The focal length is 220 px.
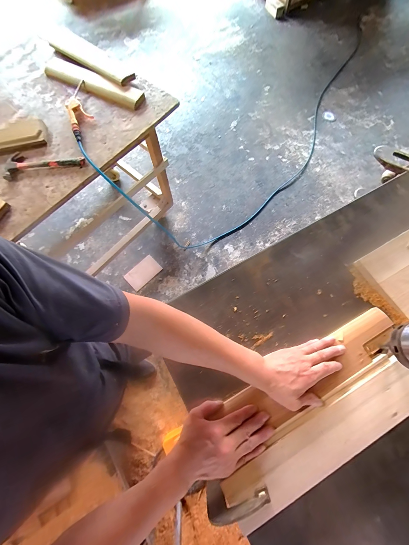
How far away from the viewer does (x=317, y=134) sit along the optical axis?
1817mm

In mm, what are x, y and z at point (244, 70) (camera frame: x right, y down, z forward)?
(375, -1897, 2064)

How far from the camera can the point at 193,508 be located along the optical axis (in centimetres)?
105.5

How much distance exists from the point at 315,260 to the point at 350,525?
486mm

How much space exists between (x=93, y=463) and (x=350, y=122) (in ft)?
9.808

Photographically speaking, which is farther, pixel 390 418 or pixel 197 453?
pixel 390 418

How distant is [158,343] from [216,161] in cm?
174.9

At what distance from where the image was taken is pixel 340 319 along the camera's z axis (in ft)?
1.579

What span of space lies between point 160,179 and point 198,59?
5.920ft

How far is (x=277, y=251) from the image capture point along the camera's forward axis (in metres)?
0.532

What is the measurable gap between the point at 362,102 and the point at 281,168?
1.115 meters

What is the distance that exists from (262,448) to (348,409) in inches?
6.80

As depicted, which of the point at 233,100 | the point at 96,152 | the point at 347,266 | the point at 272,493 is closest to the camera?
the point at 272,493

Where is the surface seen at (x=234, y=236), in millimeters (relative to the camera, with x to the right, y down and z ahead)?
(216, -259, 1565)

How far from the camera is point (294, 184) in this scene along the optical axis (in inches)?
66.67

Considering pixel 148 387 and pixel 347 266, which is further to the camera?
pixel 148 387

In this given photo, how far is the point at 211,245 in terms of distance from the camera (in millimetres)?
1532

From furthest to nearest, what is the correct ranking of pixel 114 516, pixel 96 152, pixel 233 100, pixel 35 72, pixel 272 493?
pixel 233 100 → pixel 35 72 → pixel 96 152 → pixel 272 493 → pixel 114 516

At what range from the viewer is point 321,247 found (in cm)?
53.8

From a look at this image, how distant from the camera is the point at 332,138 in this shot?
1.829 metres

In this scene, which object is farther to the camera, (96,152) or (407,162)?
(407,162)

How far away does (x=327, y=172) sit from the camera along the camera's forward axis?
1.731 meters

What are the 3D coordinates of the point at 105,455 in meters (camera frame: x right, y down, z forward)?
(-0.480, 0.891, 1.068)
